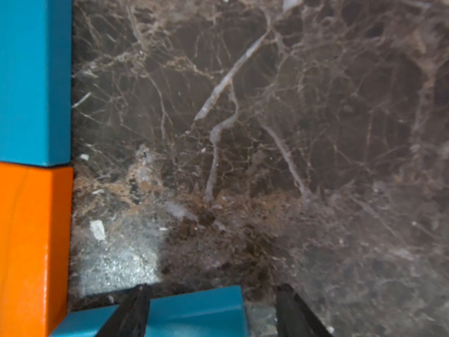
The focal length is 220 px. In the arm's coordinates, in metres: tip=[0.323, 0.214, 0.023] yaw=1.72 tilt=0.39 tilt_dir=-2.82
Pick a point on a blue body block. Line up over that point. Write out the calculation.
Blue body block: at (23, 8)
Where the gripper would land: (212, 297)
Gap right in the image: about -0.071 m
Gap up in the image: about 0.108 m
Image right, in the arm's axes = (cos(yaw), sin(yaw)) = (cos(1.72), sin(1.72)) = (-0.149, 0.989)
Image up, in the arm's axes = (-sin(yaw), cos(yaw)) = (-0.989, -0.149)
Move = gap right * image right + gap up * image up = -0.071 * (-0.149, 0.989) + 0.108 * (-0.989, -0.149) = (-0.096, -0.086) m
New position = tip + move = (0.323, 0.214) + (-0.096, -0.086) = (0.227, 0.128) m
Length of the move = sqrt((-0.096)^2 + (-0.086)^2) = 0.129 m
Lined up before the move (within 0.02 m)? 0.129 >= 0.02, so no
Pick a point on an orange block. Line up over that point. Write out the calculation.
Orange block: at (30, 193)
Where the gripper would land: (212, 297)
Gap right in the image: about -0.075 m
Gap up in the image: about 0.043 m
Image right, in the arm's axes = (cos(yaw), sin(yaw)) = (cos(1.72), sin(1.72)) = (-0.149, 0.989)
Image up, in the arm's axes = (-sin(yaw), cos(yaw)) = (-0.989, -0.149)
Move = gap right * image right + gap up * image up = -0.075 * (-0.149, 0.989) + 0.043 * (-0.989, -0.149) = (-0.031, -0.081) m
New position = tip + move = (0.323, 0.214) + (-0.031, -0.081) = (0.292, 0.133) m
Length of the move = sqrt((-0.031)^2 + (-0.081)^2) = 0.087 m
Lined up before the move (within 0.02 m)? 0.087 >= 0.02, so no
